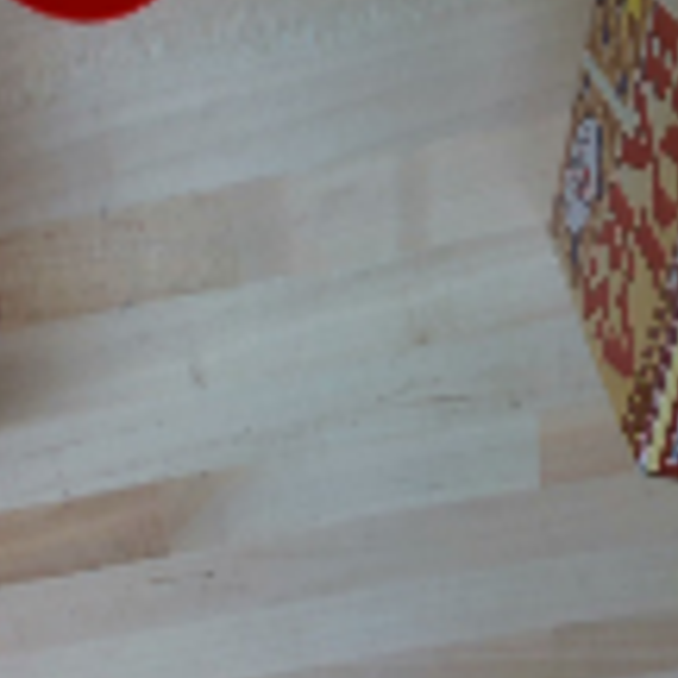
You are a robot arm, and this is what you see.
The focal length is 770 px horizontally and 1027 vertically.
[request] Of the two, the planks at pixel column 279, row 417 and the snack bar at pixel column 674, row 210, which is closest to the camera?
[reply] the snack bar
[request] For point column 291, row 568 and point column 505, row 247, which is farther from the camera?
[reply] point column 291, row 568
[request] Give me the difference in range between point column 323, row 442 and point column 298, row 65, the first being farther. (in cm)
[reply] about 6.3 centimetres
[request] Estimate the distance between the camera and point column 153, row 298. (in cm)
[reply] about 36.4 centimetres
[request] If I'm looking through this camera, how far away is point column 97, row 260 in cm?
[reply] about 35.8 centimetres
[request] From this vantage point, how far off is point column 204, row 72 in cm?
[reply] about 32.8 centimetres
